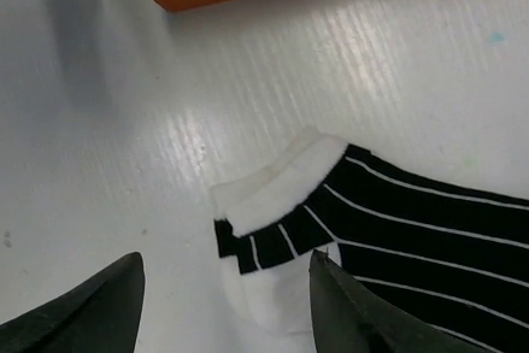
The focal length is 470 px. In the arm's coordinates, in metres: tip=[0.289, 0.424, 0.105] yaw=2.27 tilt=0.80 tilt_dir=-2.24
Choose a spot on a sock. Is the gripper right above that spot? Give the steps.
Sock: pixel (513, 275)
Spot straight below the gripper: (265, 229)
Offset right in the picture ≈ 0.111 m
Offset up in the picture ≈ -0.017 m
Picture right, in the arm's axes = (cos(yaw), sin(yaw)) = (cos(2.27), sin(2.27)) = (-0.644, 0.765)
Picture up, in the arm's axes = (-sin(yaw), cos(yaw)) = (-0.765, -0.644)
Move = offset right × picture right + offset up × picture up = 0.111 × (-0.644, 0.765) + (-0.017) × (-0.765, -0.644) = (-0.058, 0.096) m
New position = tip + move = (0.289, 0.424) + (-0.058, 0.096) = (0.231, 0.520) m
Distance to move = √((-0.058)² + 0.096²) = 0.112 m
Lined up (within 0.02 m)? 0.112 ≥ 0.02, so no
